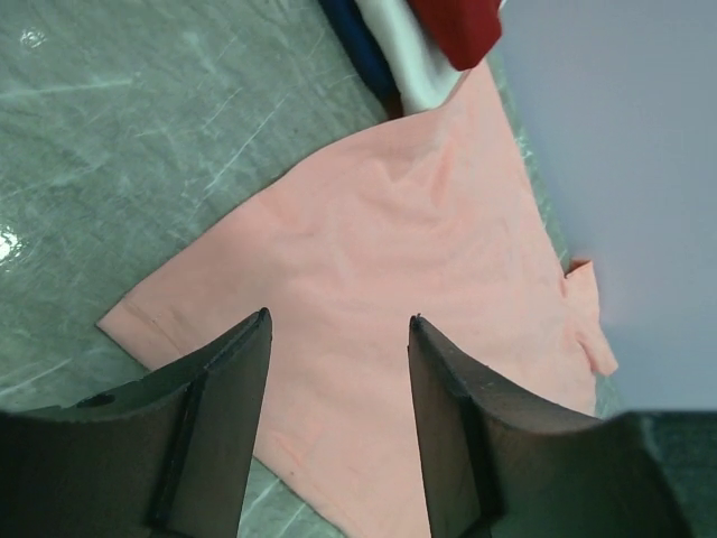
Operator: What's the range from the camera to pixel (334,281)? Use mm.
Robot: 299 millimeters, roughly.
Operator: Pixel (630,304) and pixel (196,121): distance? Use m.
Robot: Around 0.71 meters.
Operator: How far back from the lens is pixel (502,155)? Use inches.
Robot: I'd estimate 20 inches.
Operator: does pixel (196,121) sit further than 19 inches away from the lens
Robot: nope
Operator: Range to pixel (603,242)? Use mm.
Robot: It's 629 millimeters away.
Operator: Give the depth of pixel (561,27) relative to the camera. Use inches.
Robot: About 18 inches.
